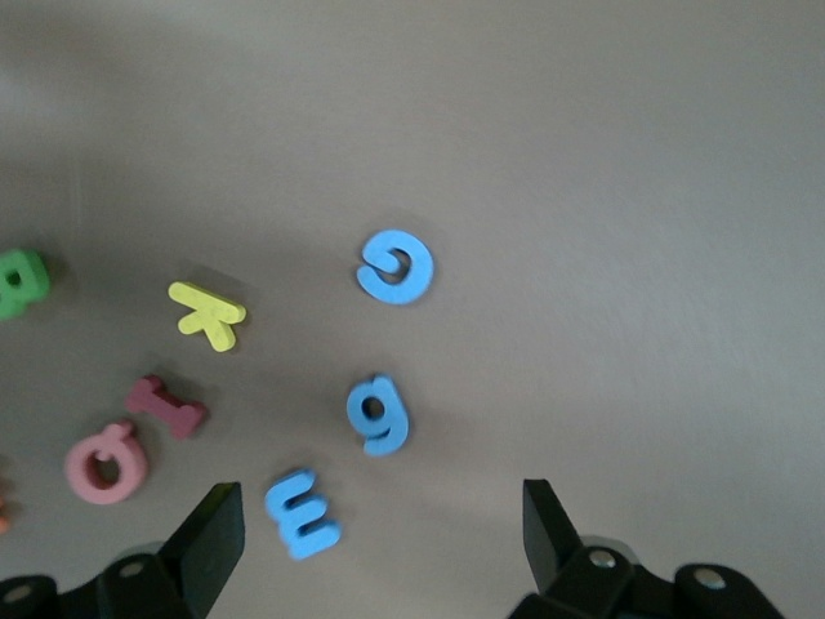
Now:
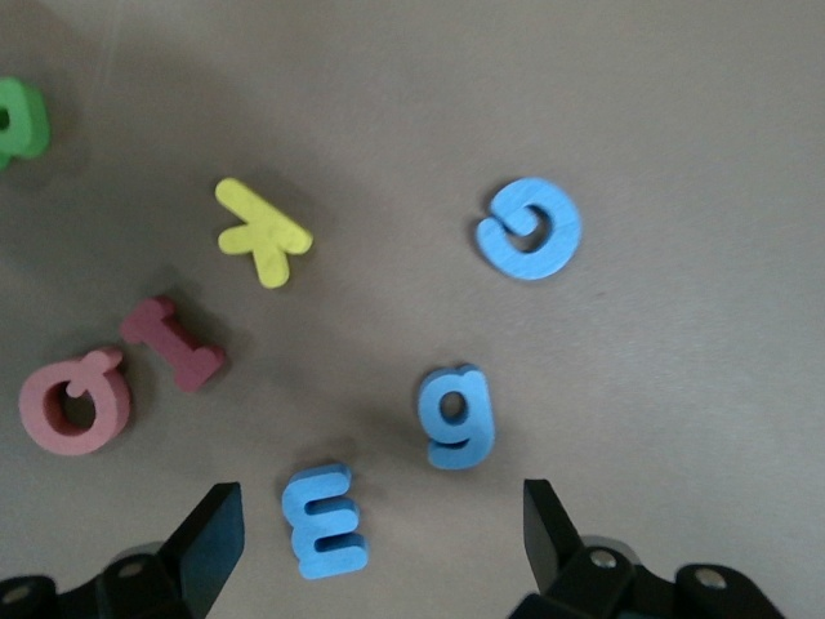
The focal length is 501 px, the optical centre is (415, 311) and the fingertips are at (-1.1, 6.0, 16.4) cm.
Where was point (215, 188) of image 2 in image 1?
[168, 291]
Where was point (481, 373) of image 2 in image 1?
[387, 378]
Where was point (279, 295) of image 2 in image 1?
[232, 355]
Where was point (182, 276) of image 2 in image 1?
[161, 357]
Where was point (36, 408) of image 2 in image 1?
[78, 474]
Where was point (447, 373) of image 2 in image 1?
[362, 384]
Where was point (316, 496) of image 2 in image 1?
[290, 495]
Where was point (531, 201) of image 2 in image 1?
[390, 247]
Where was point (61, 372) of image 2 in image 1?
[89, 444]
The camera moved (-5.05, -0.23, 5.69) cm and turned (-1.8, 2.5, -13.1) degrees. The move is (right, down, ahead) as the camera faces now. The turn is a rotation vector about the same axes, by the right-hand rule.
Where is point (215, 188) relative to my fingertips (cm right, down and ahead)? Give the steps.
In image 1: (168, 291)
Lens distortion: small
Without the rotation = (168, 291) rotated by (1.8, -2.5, 13.1) degrees = (153, 215)
Disparity in x = 153 - 215 = -62 px
Pixels from centre = 153 - 415 = -262 px
Depth = (focal length · move right - pixels from centre · move ahead) / disparity = (501 · (-5.05) - (-262) · 5.69) / (-62) = (-2530.05 - (-1490.78)) / (-62) = -1039.27 / (-62) = 16.8 cm
Right of the camera = (x - centre x) · depth / focal length = (215 - 415) · 16.8 / 501 = -6.7 cm
Down from the camera = (y - centre y) · depth / focal length = (188 - 311) · 16.8 / 501 = -4.1 cm
Offset = (right, down, depth) - fingertips = (-6.7, -4.1, 16.8) - (-1.1, 6.0, 16.4) = (-5.6, -10.1, 0.4) cm
Between the fingers? no
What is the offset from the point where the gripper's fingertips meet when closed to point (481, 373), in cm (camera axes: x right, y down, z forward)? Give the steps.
In image 1: (387, 378)
Lens distortion: small
Without the rotation = (387, 378) rotated by (1.8, -2.5, 13.1) degrees = (353, 352)
Disparity in x = 353 - 481 = -128 px
Pixels from centre = 353 - 415 = -62 px
Depth = (focal length · move right - pixels from centre · move ahead) / disparity = (501 · (-5.05) - (-62) · 5.69) / (-128) = (-2530.05 - (-352.78)) / (-128) = -2177.27 / (-128) = 17.0 cm
Right of the camera = (x - centre x) · depth / focal length = (481 - 415) · 17.0 / 501 = 2.2 cm
Down from the camera = (y - centre y) · depth / focal length = (373 - 311) · 17.0 / 501 = 2.1 cm
Offset = (right, down, depth) - fingertips = (2.2, 2.1, 17.0) - (-1.1, 6.0, 16.4) = (3.3, -3.9, 0.6) cm
Between the fingers? no
